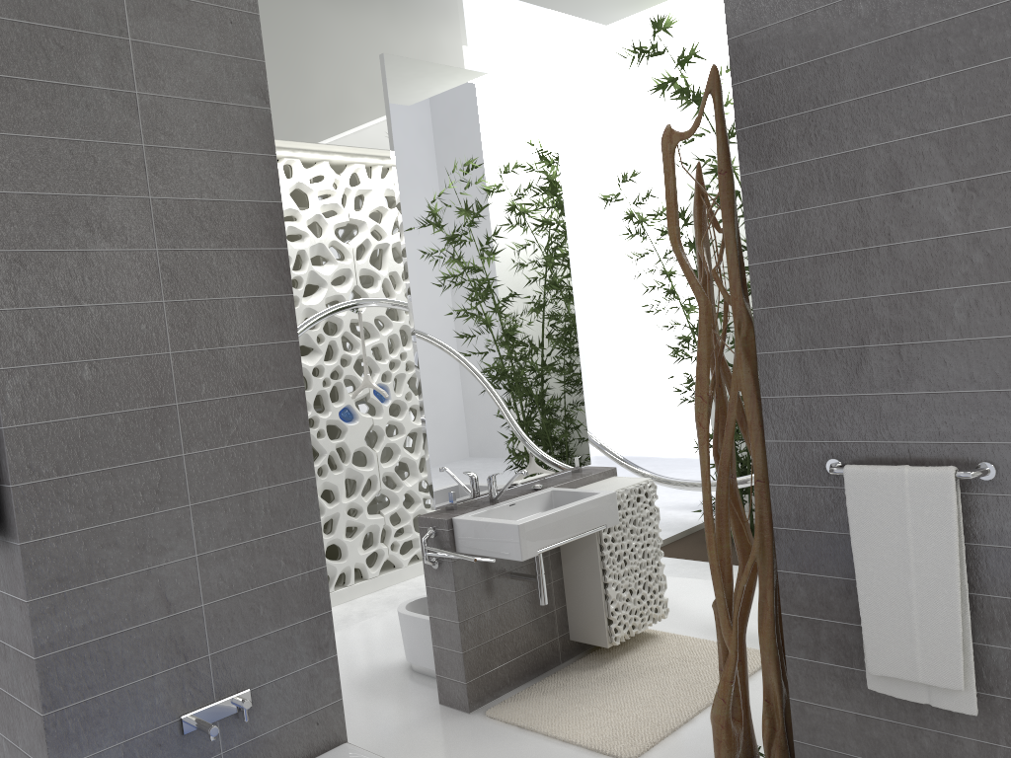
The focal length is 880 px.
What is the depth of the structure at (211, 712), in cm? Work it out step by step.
Endpoints: (183, 733), (251, 706)
Actual span: about 19.1 cm
Span in pixels = sqrt((251 - 183)^2 + (733 - 706)^2) = 73 px
Distance = focal length * actual span / span in pixels = 880 * 19.1 / 73 = 230.2 cm
